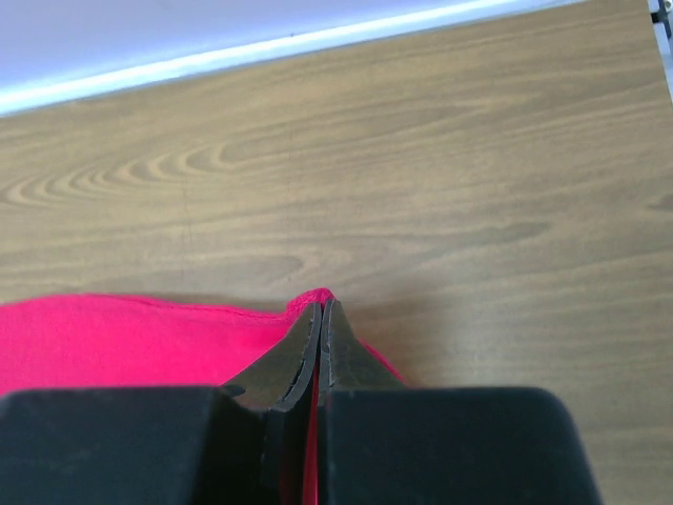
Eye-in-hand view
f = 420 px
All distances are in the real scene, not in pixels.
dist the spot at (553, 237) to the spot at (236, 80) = 21.7 cm
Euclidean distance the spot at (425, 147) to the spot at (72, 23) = 23.7 cm
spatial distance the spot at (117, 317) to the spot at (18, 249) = 9.9 cm
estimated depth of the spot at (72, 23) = 26.1 cm
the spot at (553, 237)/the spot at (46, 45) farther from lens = The spot at (46, 45)
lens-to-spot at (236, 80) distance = 27.3 cm
